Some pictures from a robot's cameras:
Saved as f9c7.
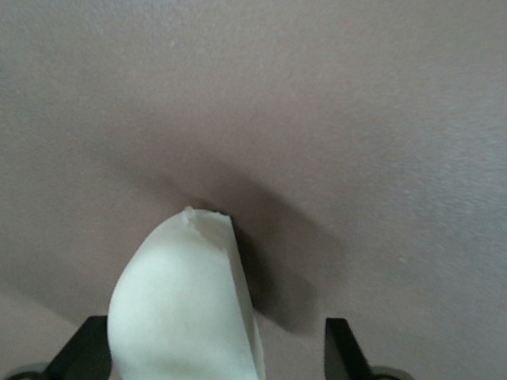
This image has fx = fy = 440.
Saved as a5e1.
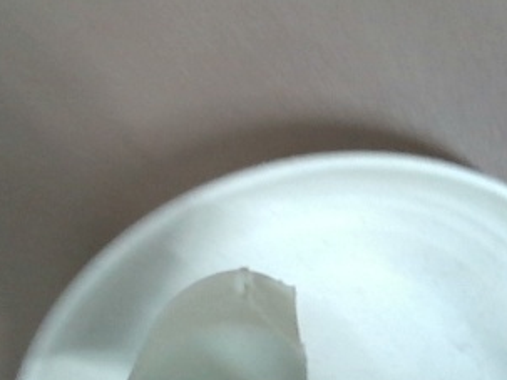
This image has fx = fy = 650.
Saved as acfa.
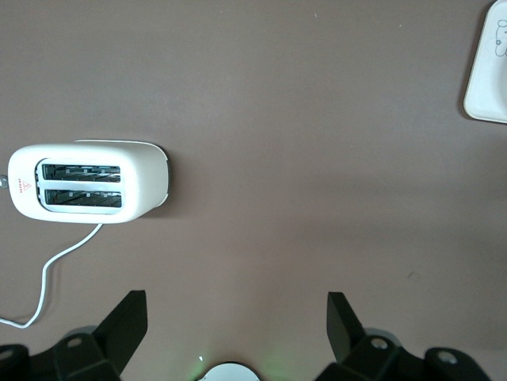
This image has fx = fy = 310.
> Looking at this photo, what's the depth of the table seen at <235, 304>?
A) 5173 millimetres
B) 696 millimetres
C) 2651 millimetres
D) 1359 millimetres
B
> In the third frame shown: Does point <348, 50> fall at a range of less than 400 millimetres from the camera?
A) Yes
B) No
B
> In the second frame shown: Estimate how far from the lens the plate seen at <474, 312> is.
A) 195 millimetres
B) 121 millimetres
A
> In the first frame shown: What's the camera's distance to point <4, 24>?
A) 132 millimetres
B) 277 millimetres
A
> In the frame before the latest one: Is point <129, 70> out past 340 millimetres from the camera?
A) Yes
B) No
B
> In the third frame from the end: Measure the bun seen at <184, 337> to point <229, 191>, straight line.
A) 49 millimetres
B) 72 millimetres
A
